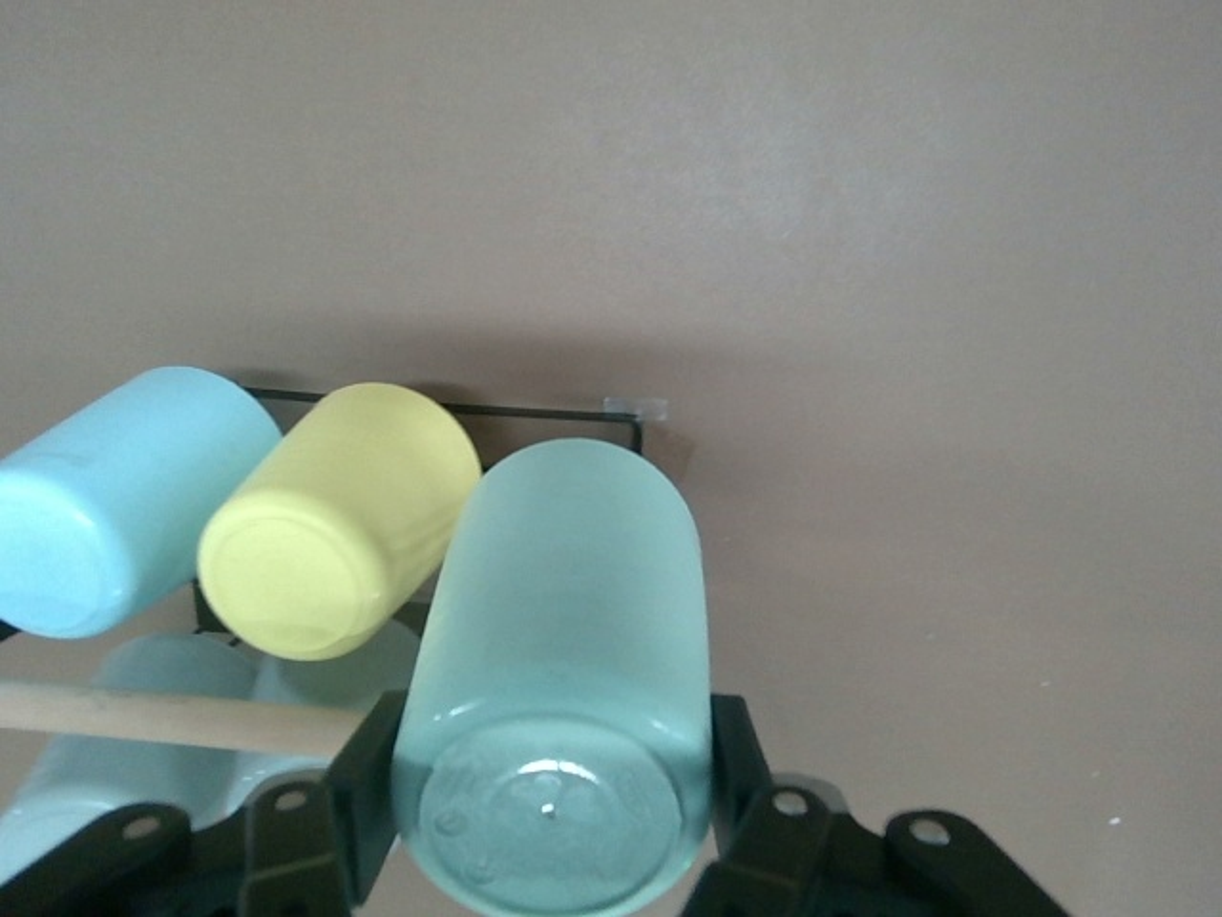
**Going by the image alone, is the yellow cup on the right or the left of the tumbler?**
Left

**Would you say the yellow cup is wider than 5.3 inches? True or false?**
False

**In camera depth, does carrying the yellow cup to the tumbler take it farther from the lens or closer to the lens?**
Closer

